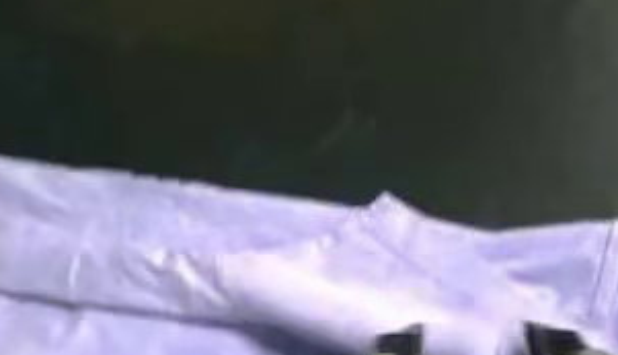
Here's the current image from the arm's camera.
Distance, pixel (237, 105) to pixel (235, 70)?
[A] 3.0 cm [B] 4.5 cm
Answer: [B] 4.5 cm
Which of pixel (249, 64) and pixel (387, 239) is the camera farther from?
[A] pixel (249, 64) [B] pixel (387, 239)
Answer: [A] pixel (249, 64)
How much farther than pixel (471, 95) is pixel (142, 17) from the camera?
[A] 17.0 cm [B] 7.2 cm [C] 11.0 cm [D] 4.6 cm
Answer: [A] 17.0 cm
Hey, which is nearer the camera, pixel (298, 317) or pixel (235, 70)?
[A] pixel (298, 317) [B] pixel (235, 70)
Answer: [A] pixel (298, 317)
